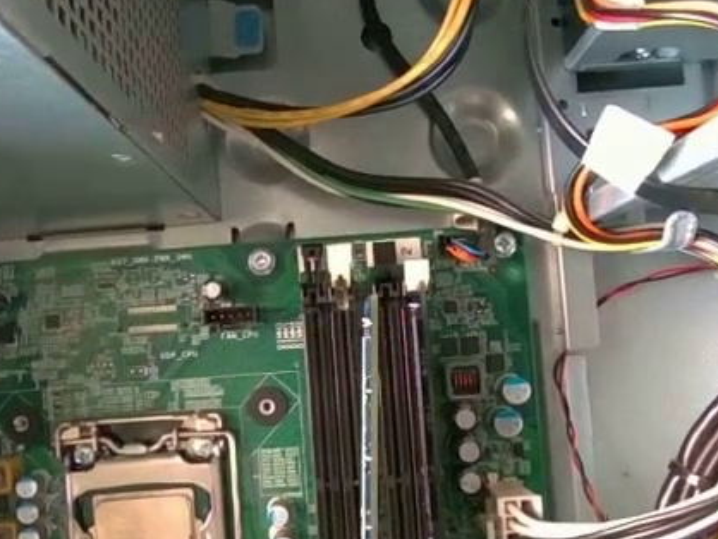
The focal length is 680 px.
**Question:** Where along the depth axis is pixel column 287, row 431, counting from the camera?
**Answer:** About 20.1 centimetres

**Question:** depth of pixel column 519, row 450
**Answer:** About 19.8 centimetres

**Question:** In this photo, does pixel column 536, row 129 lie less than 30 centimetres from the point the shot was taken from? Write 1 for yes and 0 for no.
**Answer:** 1

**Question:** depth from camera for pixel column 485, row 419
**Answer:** About 19.9 centimetres

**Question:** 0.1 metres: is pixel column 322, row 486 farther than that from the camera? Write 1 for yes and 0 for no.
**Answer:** 1

